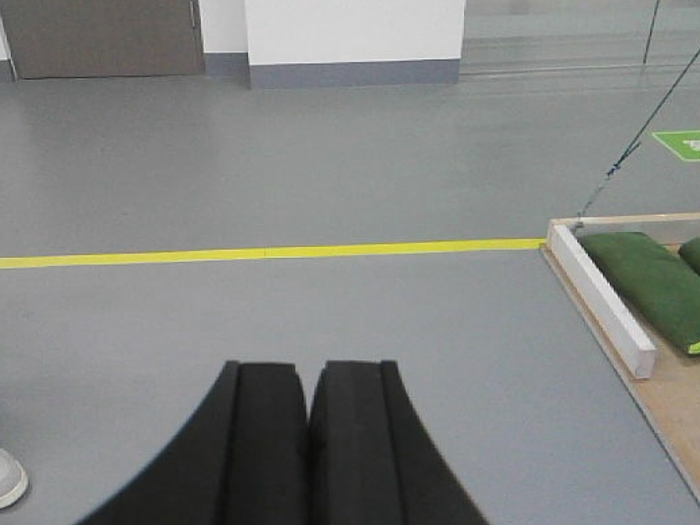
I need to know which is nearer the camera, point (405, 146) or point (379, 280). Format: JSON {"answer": "point (379, 280)"}
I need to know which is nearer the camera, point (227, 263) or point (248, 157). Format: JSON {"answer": "point (227, 263)"}
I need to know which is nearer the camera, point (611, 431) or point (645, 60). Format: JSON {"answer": "point (611, 431)"}
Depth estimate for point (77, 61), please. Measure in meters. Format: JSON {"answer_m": 3.1}
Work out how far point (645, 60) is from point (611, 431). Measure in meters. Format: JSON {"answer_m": 2.4}
